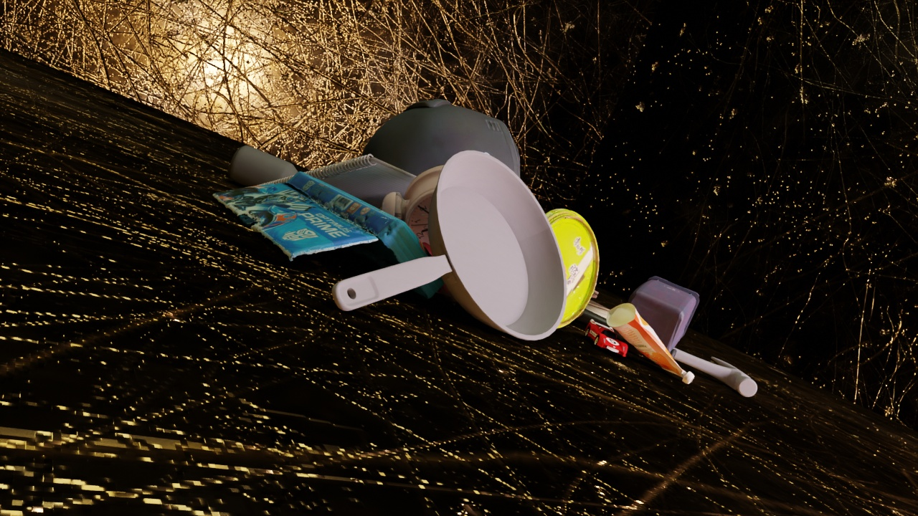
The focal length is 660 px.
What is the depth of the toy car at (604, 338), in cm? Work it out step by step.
Edges: (585, 328), (628, 349)
Real span parallel to the image plane ≈ 6.1 cm
Span in the image = √((628 − 585)² + (349 − 328)²) = 48 px
Distance from the camera = focal length × real span / span in the image = 660 × 6.1 / 48 = 83.9 cm
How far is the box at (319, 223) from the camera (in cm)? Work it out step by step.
Edges: (214, 194), (425, 255)
Real span parallel to the image plane ≈ 22.7 cm
Span in the image = √((425 − 214)² + (255 − 194)²) = 220 px
Distance from the camera = focal length × real span / span in the image = 660 × 22.7 / 220 = 68.1 cm
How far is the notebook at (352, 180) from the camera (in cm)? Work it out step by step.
Edges: (304, 172), (414, 176)
Real span parallel to the image plane ≈ 14.8 cm
Span in the image = √((414 − 304)² + (176 − 172)²) = 110 px
Distance from the camera = focal length × real span / span in the image = 660 × 14.8 / 110 = 88.8 cm
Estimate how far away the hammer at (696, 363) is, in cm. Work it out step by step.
Edges: (590, 302), (757, 387)
Real span parallel to the image plane ≈ 30.1 cm
Span in the image = √((757 − 590)² + (387 − 302)²) = 187 px
Distance from the camera = focal length × real span / span in the image = 660 × 30.1 / 187 = 106.2 cm
